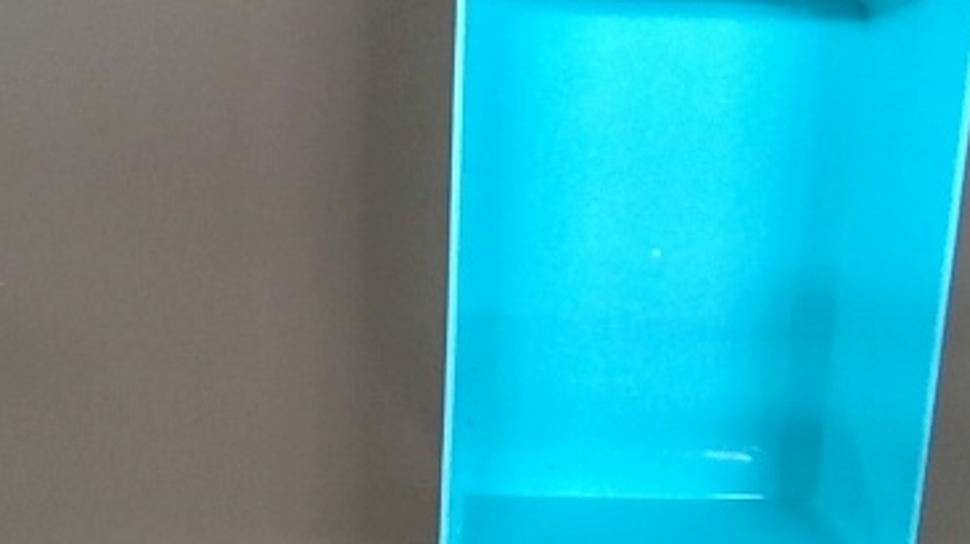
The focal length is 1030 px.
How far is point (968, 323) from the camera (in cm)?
59.1
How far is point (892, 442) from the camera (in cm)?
52.6
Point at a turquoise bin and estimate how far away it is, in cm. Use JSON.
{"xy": [712, 154], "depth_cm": 57.1}
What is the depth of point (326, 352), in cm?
59.1
